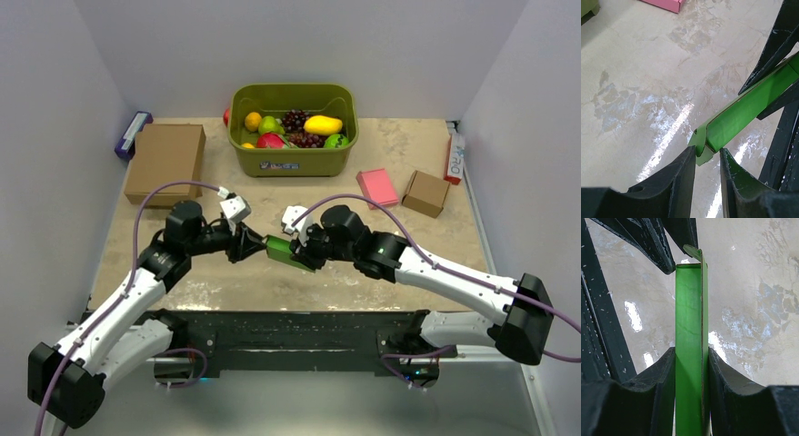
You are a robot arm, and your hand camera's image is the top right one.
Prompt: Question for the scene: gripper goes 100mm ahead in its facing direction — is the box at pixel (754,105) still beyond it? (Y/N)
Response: N.

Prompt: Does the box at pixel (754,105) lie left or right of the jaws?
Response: Right.

